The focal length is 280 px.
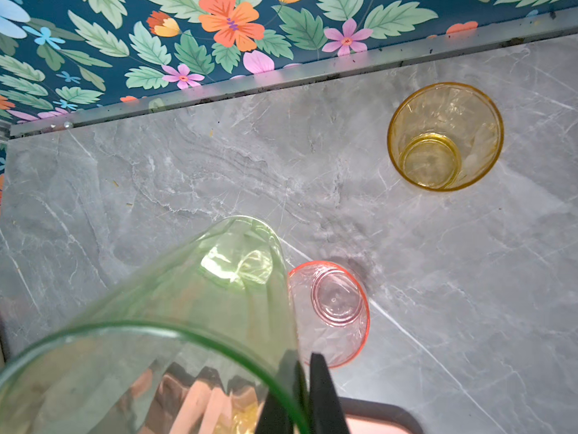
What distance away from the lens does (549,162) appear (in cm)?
26.2

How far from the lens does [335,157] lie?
33.8 cm

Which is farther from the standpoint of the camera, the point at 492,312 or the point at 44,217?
the point at 44,217

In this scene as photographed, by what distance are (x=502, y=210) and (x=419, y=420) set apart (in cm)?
21.8

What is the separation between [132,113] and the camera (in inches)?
19.20

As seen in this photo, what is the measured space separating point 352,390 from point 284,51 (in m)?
0.39

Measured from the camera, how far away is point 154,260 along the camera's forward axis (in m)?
0.42

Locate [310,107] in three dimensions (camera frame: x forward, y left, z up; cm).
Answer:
(35.4, -2.9, 13.2)

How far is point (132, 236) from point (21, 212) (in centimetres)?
27.7

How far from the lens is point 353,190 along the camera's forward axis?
0.33 m

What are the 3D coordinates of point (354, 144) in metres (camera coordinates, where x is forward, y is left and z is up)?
(0.331, -0.080, 0.082)

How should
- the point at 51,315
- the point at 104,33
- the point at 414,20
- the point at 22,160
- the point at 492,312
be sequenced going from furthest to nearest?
the point at 22,160
the point at 51,315
the point at 104,33
the point at 414,20
the point at 492,312

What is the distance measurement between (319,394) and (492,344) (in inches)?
11.11

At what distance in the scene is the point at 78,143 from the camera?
0.50m

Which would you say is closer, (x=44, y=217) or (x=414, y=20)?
(x=414, y=20)

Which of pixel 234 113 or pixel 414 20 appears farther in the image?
pixel 234 113

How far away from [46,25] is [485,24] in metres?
0.51

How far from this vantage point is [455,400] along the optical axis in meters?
0.28

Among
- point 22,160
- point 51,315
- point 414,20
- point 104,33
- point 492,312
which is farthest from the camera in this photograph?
point 22,160

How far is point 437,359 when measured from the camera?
0.28 meters

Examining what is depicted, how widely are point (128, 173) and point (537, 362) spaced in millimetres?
561

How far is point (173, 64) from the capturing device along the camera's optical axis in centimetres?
39.2

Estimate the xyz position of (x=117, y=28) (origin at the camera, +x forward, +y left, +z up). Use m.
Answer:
(0.335, 0.204, 0.211)
